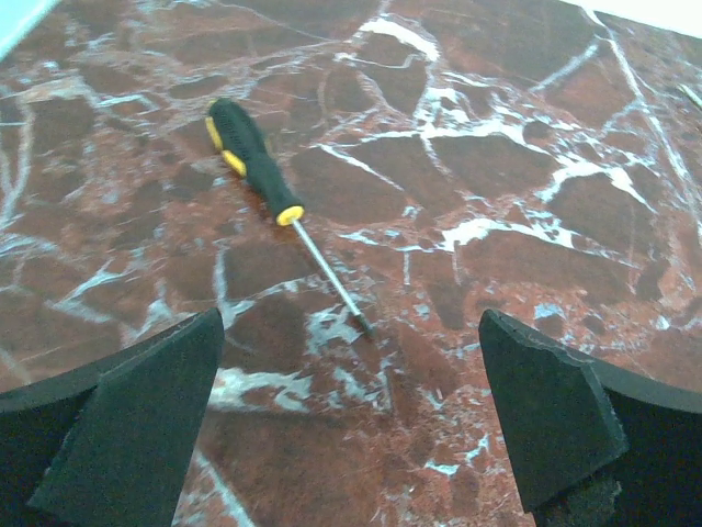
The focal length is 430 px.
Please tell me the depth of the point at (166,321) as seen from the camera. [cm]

20.0 cm

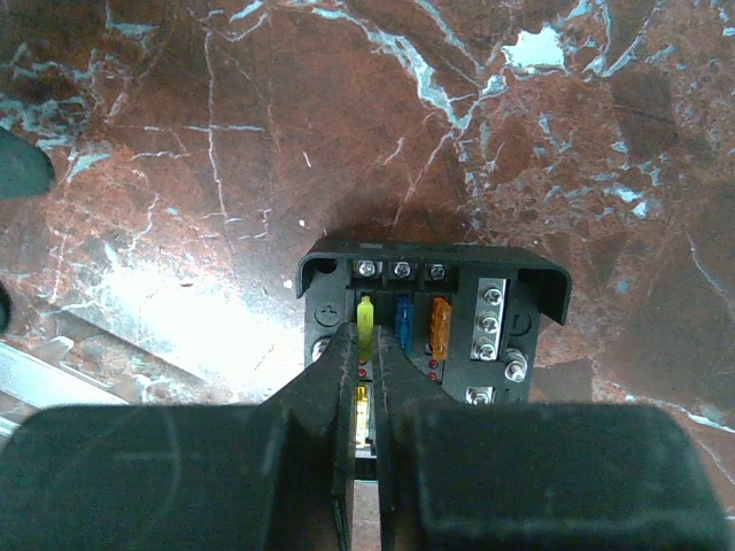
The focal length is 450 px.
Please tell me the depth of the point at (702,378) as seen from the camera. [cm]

18.4 cm

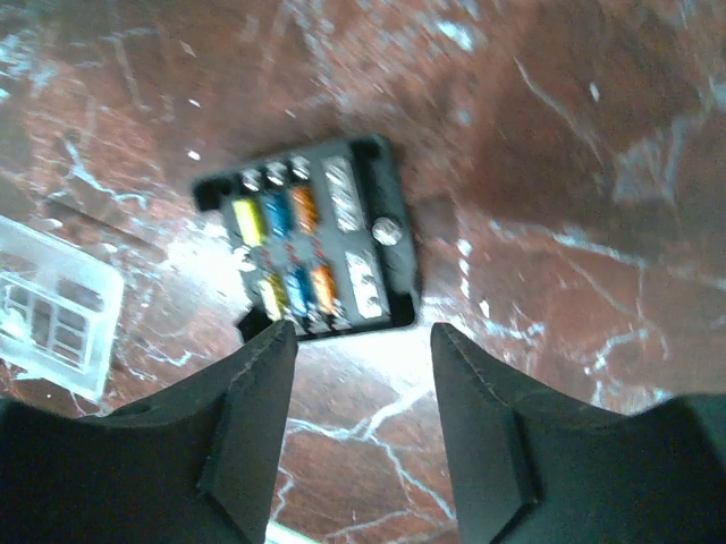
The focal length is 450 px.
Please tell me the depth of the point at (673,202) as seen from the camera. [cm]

18.6 cm

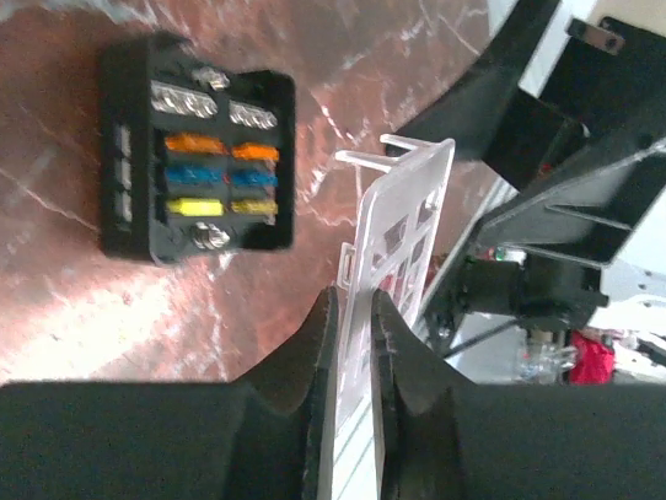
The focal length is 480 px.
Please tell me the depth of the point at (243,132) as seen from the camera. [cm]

22.0 cm

